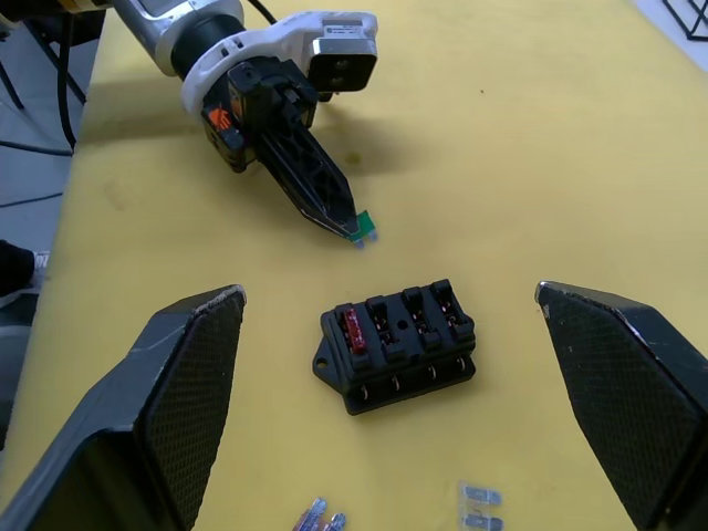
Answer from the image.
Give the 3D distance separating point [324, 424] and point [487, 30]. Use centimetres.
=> approximately 37.3 cm
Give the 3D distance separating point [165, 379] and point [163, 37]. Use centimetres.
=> approximately 25.6 cm
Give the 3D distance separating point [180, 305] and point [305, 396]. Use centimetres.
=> approximately 13.1 cm
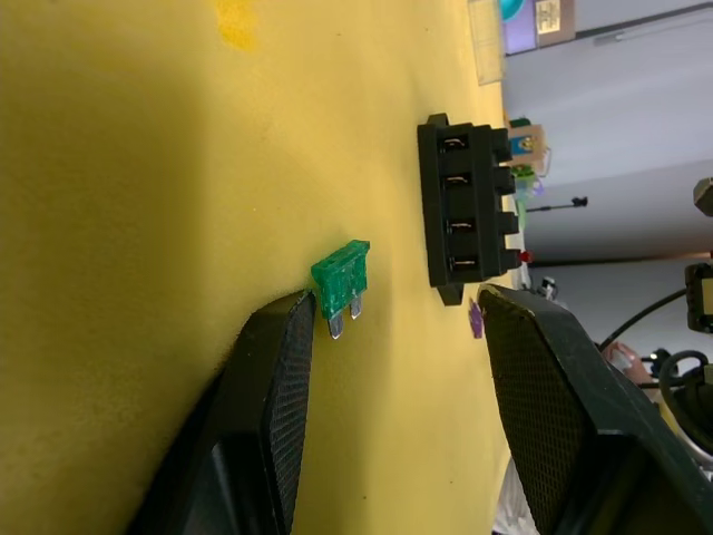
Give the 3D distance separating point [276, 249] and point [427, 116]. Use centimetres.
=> approximately 13.8 cm
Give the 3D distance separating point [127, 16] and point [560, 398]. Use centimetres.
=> approximately 8.4 cm
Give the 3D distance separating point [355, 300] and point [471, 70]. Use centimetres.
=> approximately 29.7 cm
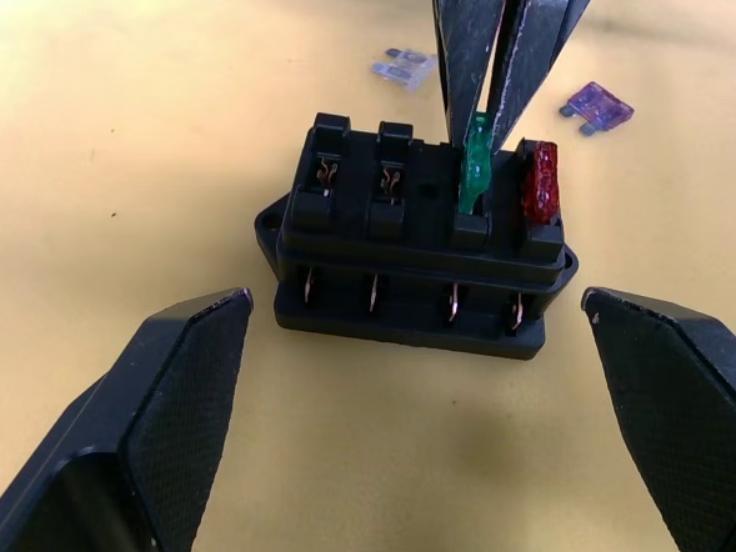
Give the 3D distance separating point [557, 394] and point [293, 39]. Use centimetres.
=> approximately 15.6 cm
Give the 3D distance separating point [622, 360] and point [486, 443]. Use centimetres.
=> approximately 3.8 cm
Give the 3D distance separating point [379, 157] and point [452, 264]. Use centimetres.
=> approximately 3.1 cm
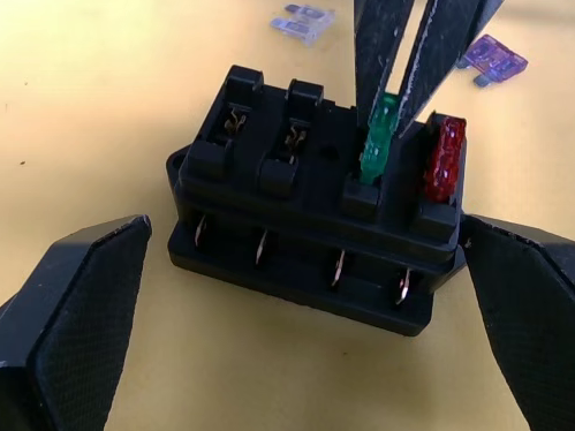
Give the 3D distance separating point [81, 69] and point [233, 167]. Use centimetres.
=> approximately 8.8 cm
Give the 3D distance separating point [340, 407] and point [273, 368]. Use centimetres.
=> approximately 1.7 cm
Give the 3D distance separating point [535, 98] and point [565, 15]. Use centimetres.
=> approximately 5.5 cm
